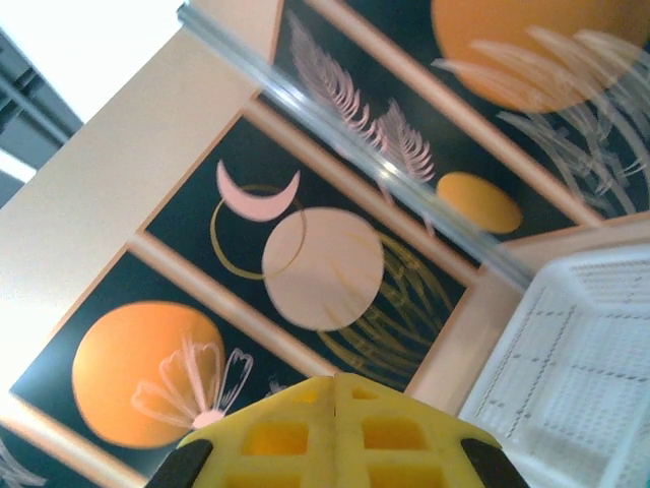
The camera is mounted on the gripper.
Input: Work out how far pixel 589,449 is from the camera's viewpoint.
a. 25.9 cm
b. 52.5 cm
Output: b
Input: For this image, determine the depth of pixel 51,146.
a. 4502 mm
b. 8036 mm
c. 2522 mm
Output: c
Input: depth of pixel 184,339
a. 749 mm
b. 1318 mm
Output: a
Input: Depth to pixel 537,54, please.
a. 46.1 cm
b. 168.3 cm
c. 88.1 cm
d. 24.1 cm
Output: a
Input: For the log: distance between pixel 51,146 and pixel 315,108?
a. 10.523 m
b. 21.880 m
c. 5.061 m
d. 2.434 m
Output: d
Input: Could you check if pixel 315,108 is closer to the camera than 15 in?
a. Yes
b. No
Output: b
